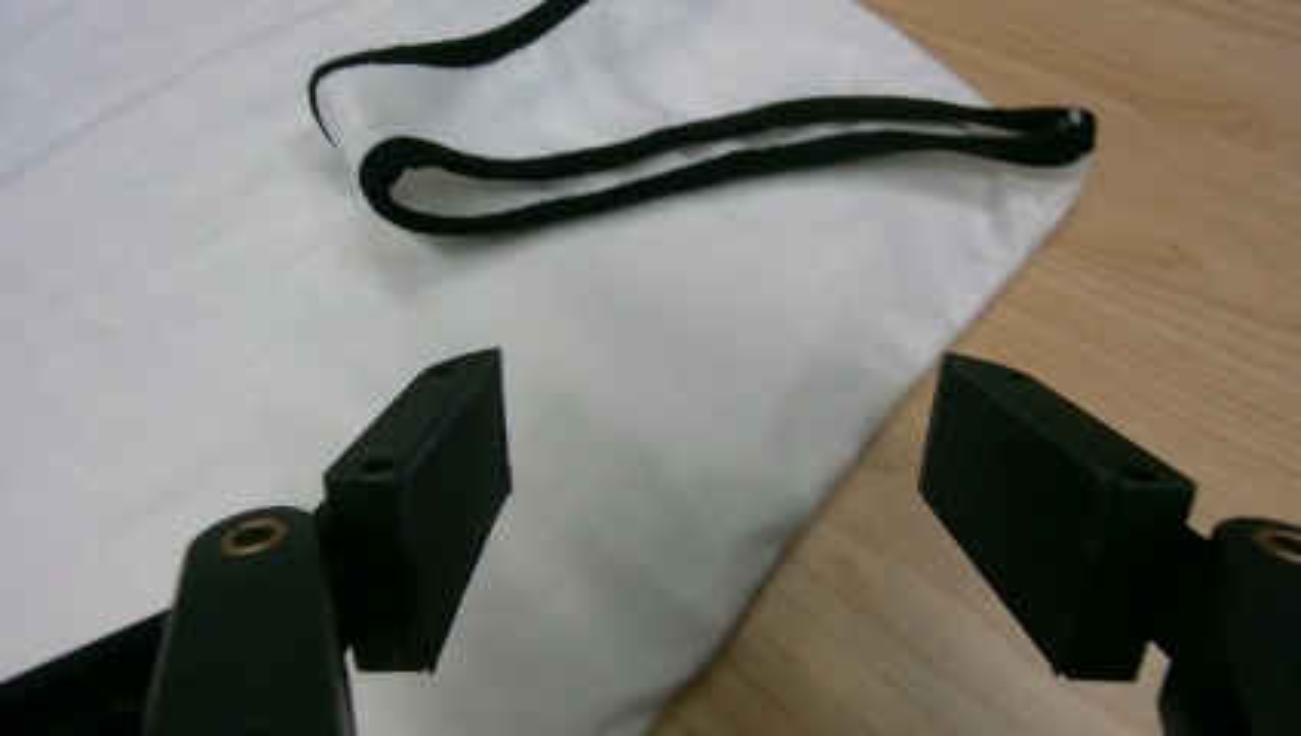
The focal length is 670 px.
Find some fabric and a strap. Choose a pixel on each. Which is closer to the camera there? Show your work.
Fabric: at (719, 320), depth ≈ 15.2 cm
Strap: at (1032, 136), depth ≈ 17.7 cm
Compare the depths: 15.2 < 17.7
Closer: fabric
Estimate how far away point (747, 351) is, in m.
0.148
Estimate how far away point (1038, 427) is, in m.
0.075
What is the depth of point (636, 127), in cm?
18.4
